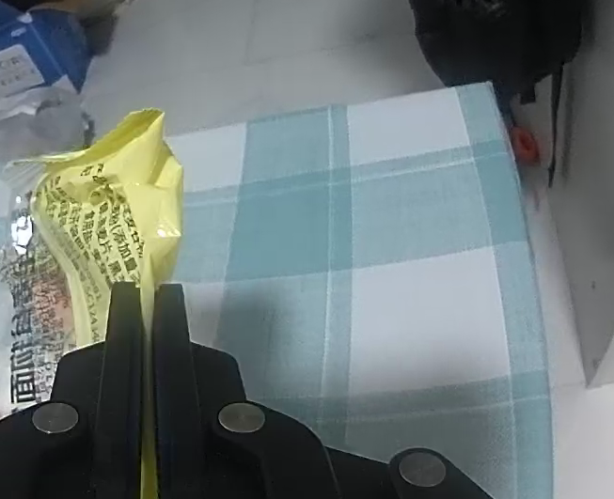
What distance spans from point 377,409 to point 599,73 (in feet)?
1.31

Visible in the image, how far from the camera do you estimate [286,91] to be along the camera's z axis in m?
1.14

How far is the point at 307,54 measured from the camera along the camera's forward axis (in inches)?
47.23

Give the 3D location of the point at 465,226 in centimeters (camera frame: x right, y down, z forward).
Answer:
(8.6, -1.0, 30.5)

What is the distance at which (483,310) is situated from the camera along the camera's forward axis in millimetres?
274

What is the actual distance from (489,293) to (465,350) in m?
0.03

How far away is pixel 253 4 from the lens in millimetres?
1408

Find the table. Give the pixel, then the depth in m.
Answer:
(415, 251), 0.305 m

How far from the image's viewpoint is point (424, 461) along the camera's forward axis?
0.08 metres

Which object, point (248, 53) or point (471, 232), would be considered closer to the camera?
point (471, 232)

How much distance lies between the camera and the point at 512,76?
19.28 inches

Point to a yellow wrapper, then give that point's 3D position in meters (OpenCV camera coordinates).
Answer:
(109, 241), at (-0.045, -0.001, 0.128)

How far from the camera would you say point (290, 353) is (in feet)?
0.95

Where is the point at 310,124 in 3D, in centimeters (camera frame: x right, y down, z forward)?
(0.4, -8.3, 38.6)

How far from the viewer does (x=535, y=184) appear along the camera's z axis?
2.758ft

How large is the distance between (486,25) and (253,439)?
0.44 meters

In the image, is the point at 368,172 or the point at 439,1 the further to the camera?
the point at 439,1

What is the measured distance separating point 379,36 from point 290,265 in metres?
0.98

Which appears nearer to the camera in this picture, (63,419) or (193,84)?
(63,419)
